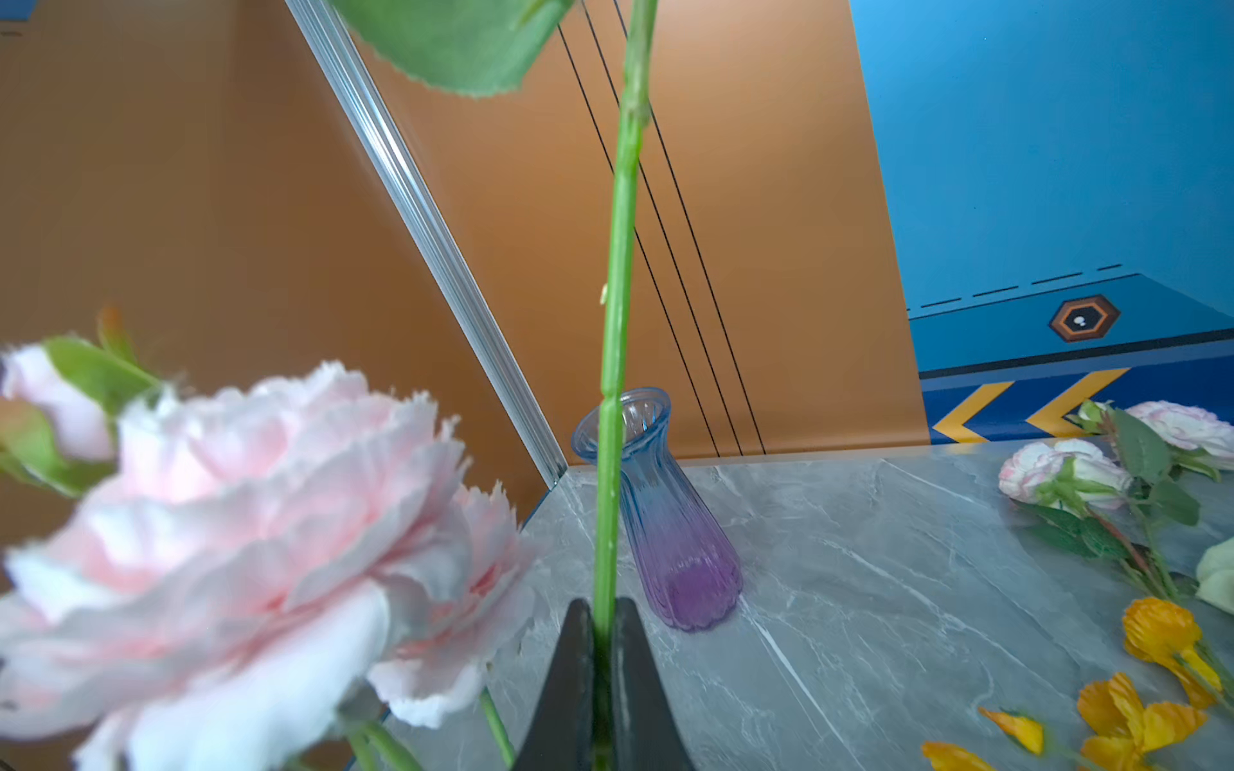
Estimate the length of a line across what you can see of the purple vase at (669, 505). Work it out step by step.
True span ~ 23.3 cm
Edges: (633, 390), (707, 627)
Span in pixels = sqrt((707 - 633)**2 + (627 - 390)**2) = 248 px
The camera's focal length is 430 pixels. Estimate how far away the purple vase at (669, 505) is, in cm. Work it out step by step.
Distance = focal length * true span / span in pixels = 430 * 23.3 / 248 = 40.4 cm
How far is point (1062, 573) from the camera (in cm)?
34.7
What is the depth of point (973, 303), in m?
0.45
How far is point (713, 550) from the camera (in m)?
0.42
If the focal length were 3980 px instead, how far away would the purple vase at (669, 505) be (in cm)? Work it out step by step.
Distance = focal length * true span / span in pixels = 3980 * 23.3 / 248 = 373.9 cm
